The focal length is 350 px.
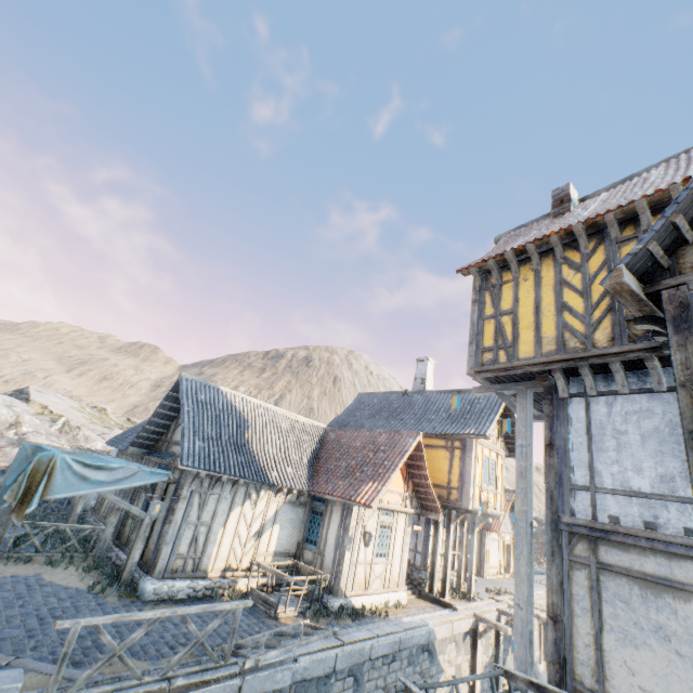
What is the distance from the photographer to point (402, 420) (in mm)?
19188

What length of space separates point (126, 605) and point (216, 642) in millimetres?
2704

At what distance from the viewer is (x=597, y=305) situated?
6.90 metres

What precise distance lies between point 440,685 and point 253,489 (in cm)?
841

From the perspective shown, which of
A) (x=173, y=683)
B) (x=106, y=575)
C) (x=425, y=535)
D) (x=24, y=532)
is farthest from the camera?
(x=425, y=535)

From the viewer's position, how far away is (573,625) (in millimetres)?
5840

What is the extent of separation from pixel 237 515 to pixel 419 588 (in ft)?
30.2

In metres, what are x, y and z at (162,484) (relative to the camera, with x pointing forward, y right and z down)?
(10.65, -5.64, 4.24)

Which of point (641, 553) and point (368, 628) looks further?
point (368, 628)

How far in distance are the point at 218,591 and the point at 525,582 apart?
8.74 m

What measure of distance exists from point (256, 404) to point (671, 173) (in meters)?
14.6

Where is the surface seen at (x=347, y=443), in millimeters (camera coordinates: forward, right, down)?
(15594, 24, 4361)

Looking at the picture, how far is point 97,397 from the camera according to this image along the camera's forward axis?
262ft

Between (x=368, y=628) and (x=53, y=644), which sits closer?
(x=53, y=644)

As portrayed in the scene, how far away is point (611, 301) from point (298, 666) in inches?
400

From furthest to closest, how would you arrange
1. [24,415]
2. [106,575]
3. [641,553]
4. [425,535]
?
[24,415] > [425,535] > [106,575] > [641,553]

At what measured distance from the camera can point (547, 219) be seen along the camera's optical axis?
10.9 m

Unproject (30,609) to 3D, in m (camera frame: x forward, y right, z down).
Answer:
(7.60, -6.92, 5.76)

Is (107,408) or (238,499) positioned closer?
(238,499)

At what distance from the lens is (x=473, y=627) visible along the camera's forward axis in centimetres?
1378

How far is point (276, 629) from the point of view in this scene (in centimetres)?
886

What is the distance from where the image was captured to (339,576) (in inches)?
462

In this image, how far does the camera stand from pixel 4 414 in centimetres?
1970
